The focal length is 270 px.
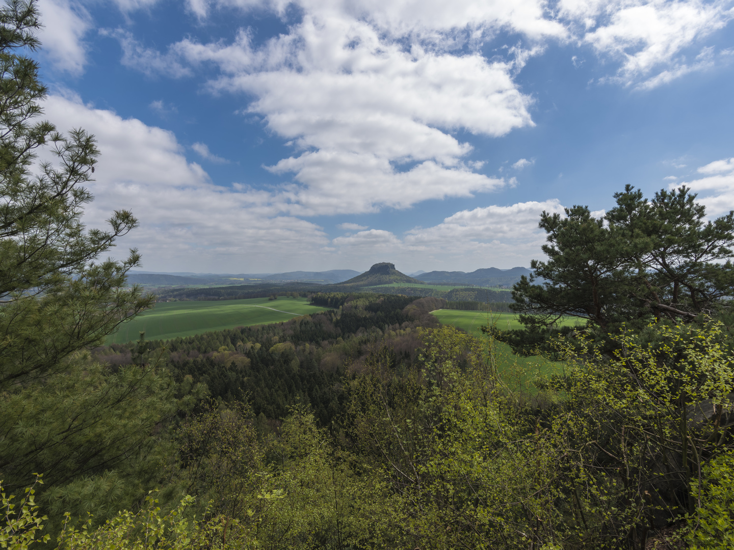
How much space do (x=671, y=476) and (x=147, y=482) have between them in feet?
49.1

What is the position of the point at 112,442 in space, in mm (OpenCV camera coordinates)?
(-6408, 4235, 6915)

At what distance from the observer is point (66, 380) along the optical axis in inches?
263

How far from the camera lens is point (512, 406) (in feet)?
31.5

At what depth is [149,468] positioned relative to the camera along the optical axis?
320 inches

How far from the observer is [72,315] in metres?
5.83

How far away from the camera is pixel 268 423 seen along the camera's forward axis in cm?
3105

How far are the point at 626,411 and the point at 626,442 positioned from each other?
4.83 ft

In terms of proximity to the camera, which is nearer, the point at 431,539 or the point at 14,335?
the point at 14,335

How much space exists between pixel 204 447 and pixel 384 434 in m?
11.2

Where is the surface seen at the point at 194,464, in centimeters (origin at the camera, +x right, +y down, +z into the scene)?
(-1031, 1141, 1642)

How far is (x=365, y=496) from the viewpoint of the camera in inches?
525

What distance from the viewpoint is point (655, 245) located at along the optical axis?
38.0 feet

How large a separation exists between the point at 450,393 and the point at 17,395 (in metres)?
11.6

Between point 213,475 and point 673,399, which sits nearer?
point 673,399

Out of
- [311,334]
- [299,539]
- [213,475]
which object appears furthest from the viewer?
[311,334]

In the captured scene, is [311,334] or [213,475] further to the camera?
[311,334]

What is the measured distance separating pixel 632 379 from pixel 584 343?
123cm

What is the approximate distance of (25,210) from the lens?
18.3 ft

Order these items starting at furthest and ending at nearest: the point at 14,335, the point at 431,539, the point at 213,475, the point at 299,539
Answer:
the point at 213,475 > the point at 299,539 > the point at 431,539 > the point at 14,335

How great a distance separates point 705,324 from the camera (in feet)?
20.3

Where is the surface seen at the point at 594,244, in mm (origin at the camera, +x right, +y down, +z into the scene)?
(9576, -1272, 11555)

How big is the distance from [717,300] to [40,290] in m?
24.3
